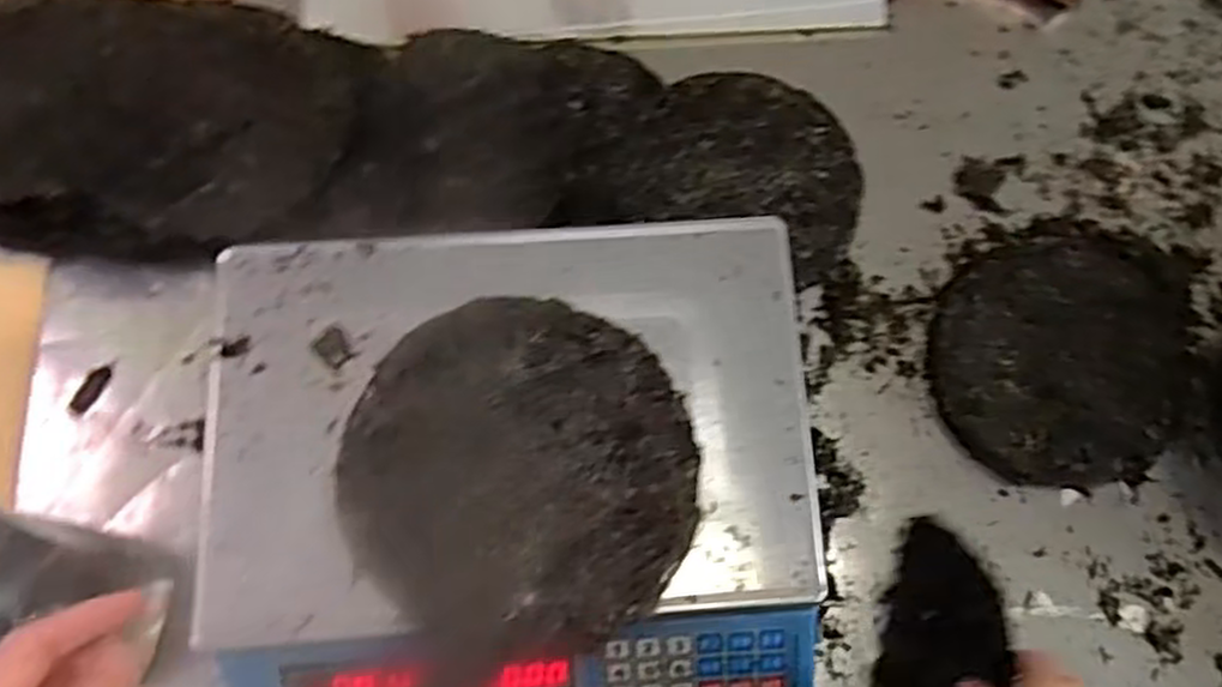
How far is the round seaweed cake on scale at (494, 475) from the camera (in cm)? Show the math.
Opposite edges: (333, 475), (698, 475)
Real size ≈ 19.8 cm
Size in pixels = 698 − 333 = 365 px
Focal length ≈ 940 px
Depth = focal length × real size ÷ size in pixels = 940 × 19.8 ÷ 365 = 51.0 cm
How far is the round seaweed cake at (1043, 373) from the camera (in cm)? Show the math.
Opposite edges: (1058, 220), (1058, 488)
Real size ≈ 21.2 cm
Size in pixels = 488 − 220 = 268 px
Depth = focal length × real size ÷ size in pixels = 940 × 21.2 ÷ 268 = 74.4 cm
